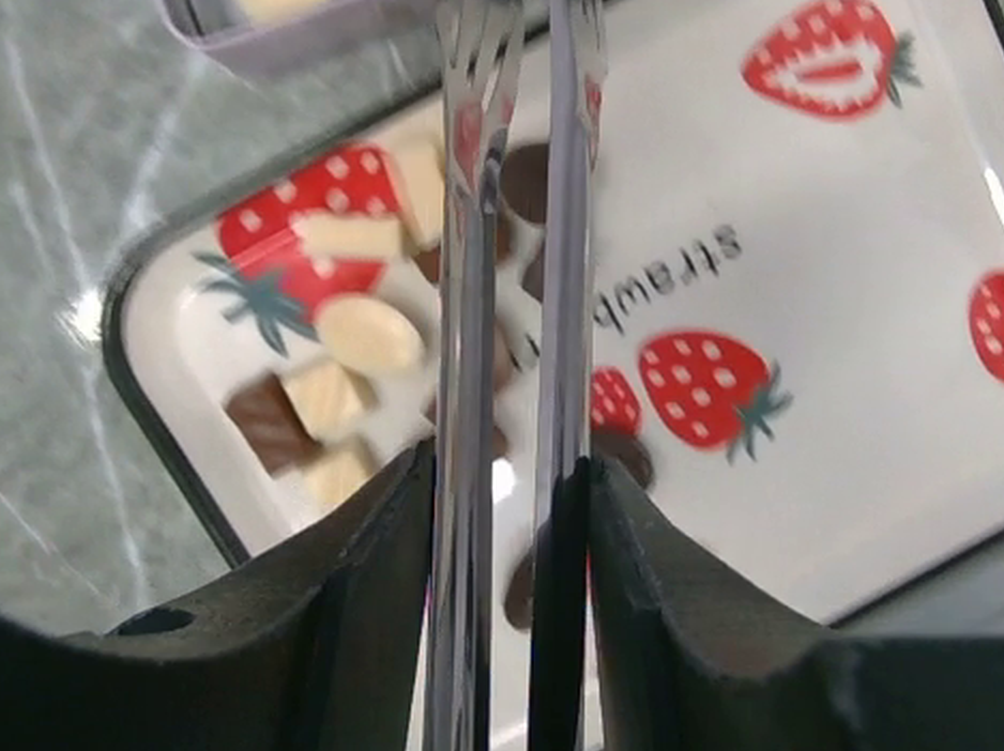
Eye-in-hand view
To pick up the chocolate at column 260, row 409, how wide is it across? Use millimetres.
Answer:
20 mm
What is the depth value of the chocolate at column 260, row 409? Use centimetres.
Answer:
31 cm
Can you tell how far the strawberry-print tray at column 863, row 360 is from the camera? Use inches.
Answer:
13 in
